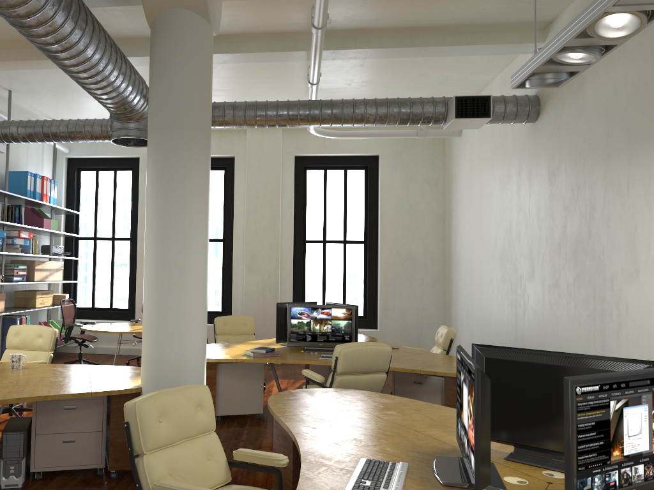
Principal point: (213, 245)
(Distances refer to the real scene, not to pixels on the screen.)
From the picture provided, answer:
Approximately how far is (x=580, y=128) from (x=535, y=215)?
1.28 m

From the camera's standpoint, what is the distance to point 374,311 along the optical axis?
421 inches

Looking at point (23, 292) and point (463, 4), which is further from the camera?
point (23, 292)

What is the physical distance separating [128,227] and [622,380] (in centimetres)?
1571

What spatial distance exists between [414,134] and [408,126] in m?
1.05

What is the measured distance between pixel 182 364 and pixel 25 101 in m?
6.73

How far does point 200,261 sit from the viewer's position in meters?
4.43

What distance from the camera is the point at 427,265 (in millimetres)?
10418

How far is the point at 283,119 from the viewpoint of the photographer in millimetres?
6831

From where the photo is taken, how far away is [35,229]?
9.30 meters

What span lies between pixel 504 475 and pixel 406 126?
881cm

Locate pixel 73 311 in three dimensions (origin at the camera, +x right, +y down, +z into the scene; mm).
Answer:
(-2380, 1123, 9624)

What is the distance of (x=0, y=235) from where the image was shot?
330 inches

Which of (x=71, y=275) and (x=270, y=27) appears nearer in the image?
(x=270, y=27)

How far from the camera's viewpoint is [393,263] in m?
10.5

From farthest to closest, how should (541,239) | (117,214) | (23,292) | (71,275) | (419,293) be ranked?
(117,214)
(71,275)
(419,293)
(23,292)
(541,239)

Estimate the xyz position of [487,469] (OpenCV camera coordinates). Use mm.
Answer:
(1113, 915, 2303)

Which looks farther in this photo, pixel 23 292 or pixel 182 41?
pixel 23 292

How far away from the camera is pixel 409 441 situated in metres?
3.13

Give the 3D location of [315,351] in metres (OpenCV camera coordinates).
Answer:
(1.20, 1.25, 6.66)

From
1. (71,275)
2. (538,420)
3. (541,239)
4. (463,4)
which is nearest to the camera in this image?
(538,420)

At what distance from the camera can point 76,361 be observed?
9.29m

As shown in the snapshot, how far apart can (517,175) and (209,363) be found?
4458 mm
